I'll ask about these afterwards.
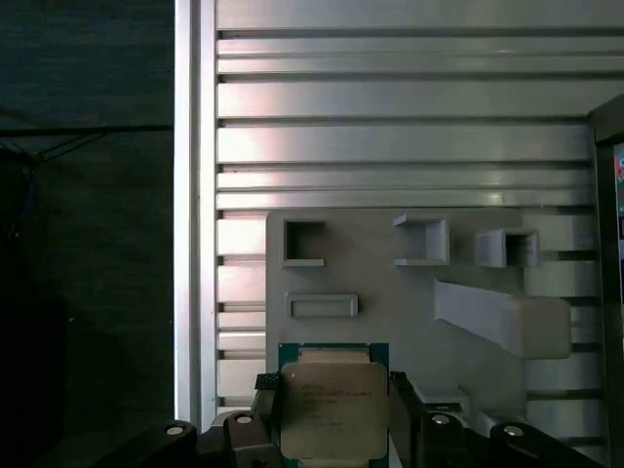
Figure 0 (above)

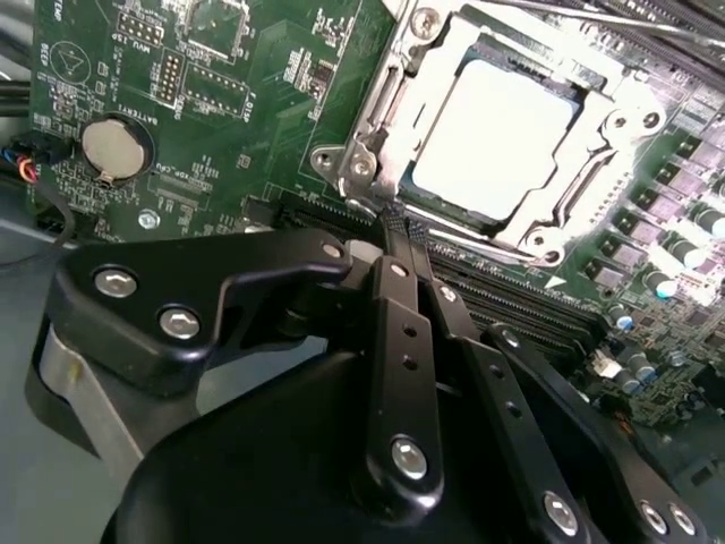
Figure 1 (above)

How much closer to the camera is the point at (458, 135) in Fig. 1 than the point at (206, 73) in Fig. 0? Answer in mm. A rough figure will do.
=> 197 millimeters.
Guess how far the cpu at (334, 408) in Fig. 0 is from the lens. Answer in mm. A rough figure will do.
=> 150 millimeters.
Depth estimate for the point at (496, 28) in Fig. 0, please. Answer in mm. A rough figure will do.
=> 342 millimeters.
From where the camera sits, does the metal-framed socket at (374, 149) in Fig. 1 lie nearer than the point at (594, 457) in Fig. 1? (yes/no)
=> No.
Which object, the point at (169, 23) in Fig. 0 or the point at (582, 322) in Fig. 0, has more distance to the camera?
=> The point at (169, 23) in Fig. 0.
